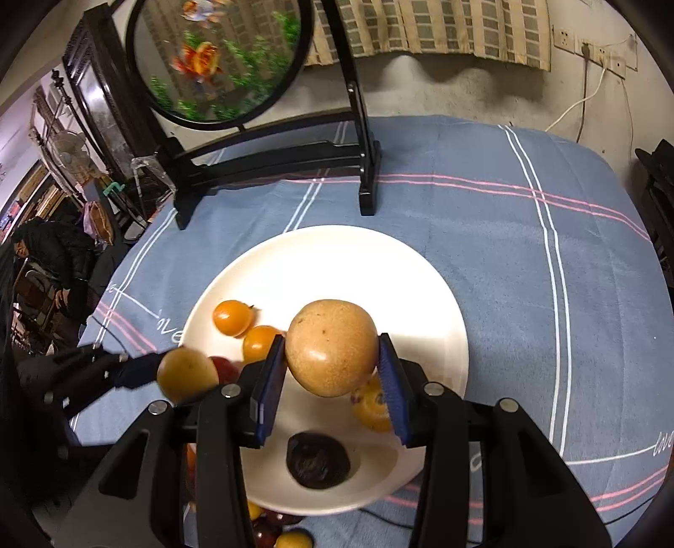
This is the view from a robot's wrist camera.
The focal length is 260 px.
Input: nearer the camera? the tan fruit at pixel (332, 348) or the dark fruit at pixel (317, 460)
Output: tan fruit
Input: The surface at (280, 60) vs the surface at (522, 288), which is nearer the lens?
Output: surface at (522, 288)
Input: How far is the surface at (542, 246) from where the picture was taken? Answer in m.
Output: 0.199
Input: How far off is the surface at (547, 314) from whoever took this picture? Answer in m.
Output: 0.168
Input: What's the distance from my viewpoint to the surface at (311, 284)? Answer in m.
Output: 0.252
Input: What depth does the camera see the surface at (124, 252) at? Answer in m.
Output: 1.441
